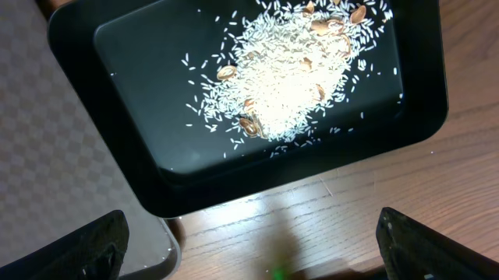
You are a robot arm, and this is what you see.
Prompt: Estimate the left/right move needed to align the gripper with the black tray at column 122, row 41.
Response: 11.0 centimeters to the left

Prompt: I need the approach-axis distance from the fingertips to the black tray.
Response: roughly 16.1 centimeters

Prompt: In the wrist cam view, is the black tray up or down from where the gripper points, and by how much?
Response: 5.8 centimeters up

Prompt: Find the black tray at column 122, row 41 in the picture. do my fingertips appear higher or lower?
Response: lower

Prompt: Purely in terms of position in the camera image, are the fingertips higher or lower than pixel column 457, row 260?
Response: higher

